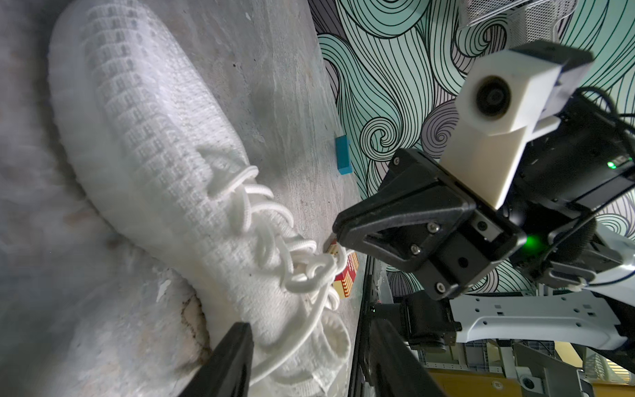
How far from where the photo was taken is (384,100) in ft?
1.997

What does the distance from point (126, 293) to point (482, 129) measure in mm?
201

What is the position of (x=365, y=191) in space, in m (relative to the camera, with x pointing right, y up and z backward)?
(0.145, 0.020, -0.718)

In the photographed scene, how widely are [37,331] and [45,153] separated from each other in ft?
0.206

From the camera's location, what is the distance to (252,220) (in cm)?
11.2

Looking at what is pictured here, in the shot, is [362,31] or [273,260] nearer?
[273,260]

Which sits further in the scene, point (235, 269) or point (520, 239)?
point (520, 239)

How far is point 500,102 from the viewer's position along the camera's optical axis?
0.405 ft

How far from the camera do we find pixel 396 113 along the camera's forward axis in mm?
615

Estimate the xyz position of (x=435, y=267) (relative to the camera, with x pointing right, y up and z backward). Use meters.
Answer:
(0.087, -0.048, -0.173)

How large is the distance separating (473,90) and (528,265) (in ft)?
0.608

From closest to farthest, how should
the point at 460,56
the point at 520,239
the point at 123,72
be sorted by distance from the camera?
the point at 123,72 < the point at 520,239 < the point at 460,56

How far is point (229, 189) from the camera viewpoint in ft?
0.346

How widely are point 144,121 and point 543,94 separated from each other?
182mm

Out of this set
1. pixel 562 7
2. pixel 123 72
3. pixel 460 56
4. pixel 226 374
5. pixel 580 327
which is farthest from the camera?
pixel 460 56

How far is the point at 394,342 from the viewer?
0.261 ft

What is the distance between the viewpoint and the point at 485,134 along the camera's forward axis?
13.3 cm

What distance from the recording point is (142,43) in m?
0.097

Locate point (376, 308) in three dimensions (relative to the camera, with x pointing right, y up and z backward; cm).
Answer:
(11.6, -20.4, -45.7)

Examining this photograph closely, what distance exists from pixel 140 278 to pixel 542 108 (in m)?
0.218

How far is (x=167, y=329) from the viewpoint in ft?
0.391

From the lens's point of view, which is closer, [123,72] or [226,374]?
[226,374]

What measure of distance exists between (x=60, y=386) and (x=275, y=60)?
0.326m
